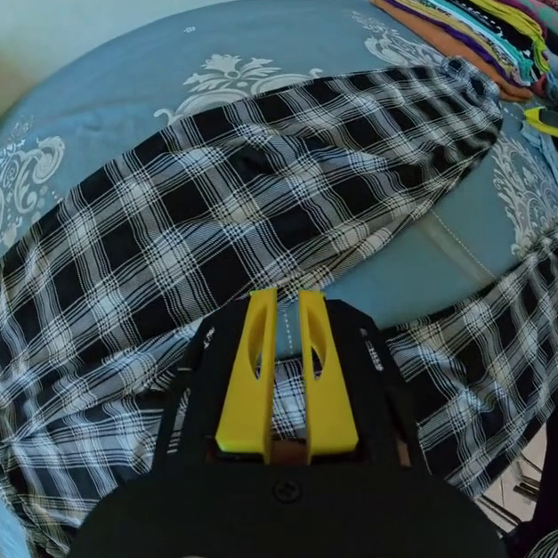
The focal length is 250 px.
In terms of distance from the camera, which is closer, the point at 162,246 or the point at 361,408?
the point at 361,408

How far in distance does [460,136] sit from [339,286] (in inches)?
12.26

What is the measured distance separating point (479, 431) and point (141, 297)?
36.4cm

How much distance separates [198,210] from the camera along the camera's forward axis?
22.7cm

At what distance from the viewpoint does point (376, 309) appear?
212 millimetres

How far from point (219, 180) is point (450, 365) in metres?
0.288

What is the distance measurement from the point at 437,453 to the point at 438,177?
12.00 inches

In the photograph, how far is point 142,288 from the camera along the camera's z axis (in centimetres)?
20.7

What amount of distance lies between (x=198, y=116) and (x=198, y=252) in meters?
0.169

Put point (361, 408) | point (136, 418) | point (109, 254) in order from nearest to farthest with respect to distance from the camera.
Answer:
point (361, 408) → point (136, 418) → point (109, 254)

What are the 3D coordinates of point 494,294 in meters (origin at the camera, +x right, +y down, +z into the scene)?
(0.241, 0.011, 0.216)

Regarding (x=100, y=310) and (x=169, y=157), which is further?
(x=169, y=157)

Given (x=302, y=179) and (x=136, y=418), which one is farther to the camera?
(x=302, y=179)

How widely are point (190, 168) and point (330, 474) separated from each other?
27.1 cm

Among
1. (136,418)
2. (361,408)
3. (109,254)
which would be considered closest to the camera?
(361,408)

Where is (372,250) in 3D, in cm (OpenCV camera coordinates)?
(8.8, -2.8, 22.5)

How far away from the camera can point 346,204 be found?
0.235 metres

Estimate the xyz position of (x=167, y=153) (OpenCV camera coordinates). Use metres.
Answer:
(-0.122, -0.139, 0.242)

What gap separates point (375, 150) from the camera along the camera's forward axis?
256 millimetres

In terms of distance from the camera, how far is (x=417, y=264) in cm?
22.4

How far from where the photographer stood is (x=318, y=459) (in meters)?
0.056

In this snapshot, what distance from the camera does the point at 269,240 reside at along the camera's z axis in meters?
0.222

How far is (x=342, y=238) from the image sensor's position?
22.5cm
